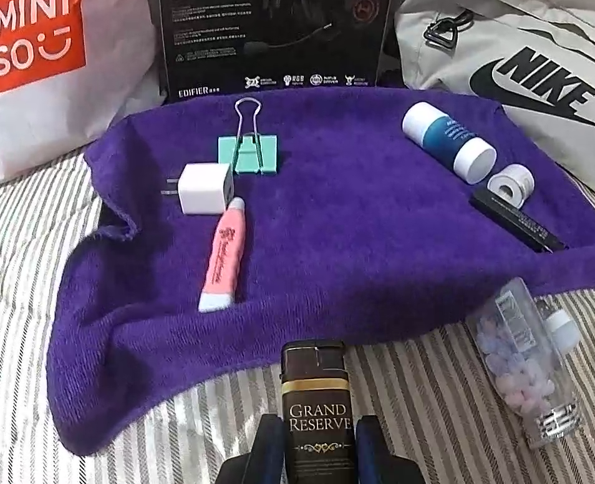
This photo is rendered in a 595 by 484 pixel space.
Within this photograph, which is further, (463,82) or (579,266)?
(463,82)

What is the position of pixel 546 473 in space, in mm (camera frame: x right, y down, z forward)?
(123, 105, 131)

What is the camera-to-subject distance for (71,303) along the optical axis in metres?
0.147

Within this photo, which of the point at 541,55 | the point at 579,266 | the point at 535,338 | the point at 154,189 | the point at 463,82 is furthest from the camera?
the point at 463,82

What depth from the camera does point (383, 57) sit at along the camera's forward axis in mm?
417

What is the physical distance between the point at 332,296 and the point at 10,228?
0.261m

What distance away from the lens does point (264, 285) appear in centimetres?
20.0

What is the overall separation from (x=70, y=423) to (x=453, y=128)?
0.987 ft

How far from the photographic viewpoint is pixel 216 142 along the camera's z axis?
0.288 m

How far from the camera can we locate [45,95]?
24.0cm

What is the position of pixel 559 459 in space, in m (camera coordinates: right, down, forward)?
(0.134, 0.102, 0.136)

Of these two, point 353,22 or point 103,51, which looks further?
point 353,22

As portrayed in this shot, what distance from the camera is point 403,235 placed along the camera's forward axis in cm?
23.0

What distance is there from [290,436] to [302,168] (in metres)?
0.201

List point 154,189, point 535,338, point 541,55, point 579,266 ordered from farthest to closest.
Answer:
point 541,55 > point 154,189 > point 579,266 > point 535,338

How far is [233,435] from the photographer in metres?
0.149

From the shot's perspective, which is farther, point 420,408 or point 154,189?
point 154,189

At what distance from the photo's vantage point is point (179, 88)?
0.341m

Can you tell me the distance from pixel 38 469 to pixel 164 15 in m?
0.346

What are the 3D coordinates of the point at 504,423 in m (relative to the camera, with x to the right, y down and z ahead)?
(0.102, 0.084, 0.152)

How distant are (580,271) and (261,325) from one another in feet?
0.650

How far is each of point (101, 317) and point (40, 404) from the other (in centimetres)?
7.1

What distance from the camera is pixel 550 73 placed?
0.913 ft
